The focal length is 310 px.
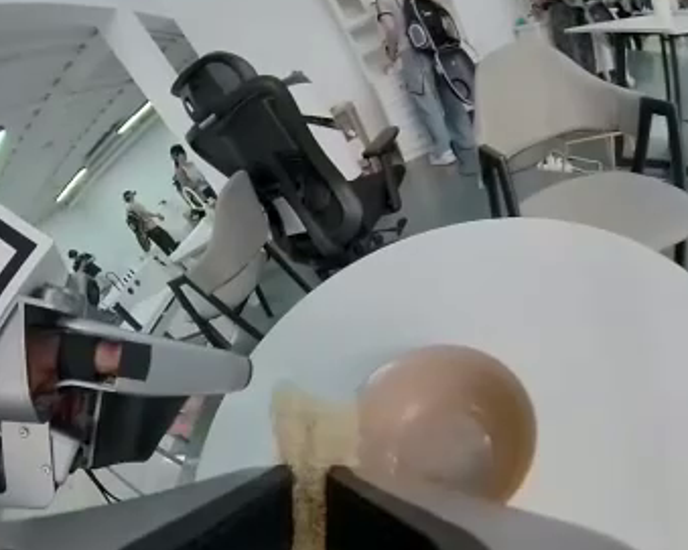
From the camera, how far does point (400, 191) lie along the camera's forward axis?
90.09 inches

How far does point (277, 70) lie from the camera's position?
2.639 meters

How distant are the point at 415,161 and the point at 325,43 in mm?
1342

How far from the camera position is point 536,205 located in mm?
715

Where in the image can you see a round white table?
(646, 323)

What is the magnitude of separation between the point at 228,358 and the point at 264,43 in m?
3.288

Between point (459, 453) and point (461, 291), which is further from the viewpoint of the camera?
point (461, 291)

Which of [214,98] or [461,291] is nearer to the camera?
[461,291]

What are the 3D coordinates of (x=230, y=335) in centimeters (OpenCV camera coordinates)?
(-71.1, 37.2, 180.7)

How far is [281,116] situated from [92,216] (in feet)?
18.406

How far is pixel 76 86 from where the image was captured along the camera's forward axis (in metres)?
2.487

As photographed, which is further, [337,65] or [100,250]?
[100,250]

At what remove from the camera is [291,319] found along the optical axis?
391mm

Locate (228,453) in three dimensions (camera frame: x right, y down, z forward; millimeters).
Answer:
(-117, 180, 265)

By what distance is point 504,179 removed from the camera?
1.916 feet

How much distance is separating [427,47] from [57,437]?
2.456m

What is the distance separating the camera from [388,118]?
2525 millimetres

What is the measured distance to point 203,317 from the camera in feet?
3.628
